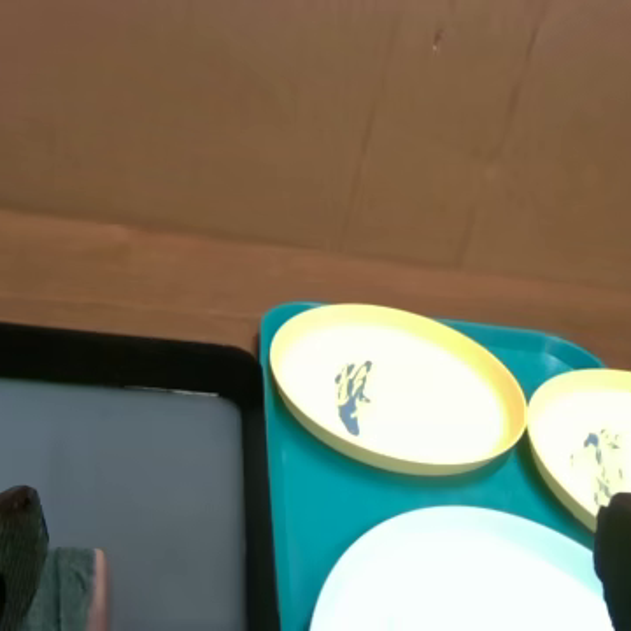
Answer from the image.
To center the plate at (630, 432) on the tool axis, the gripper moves 22.9 centimeters to the right and 19.0 centimeters down.
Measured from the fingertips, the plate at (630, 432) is 40.2 centimeters away.
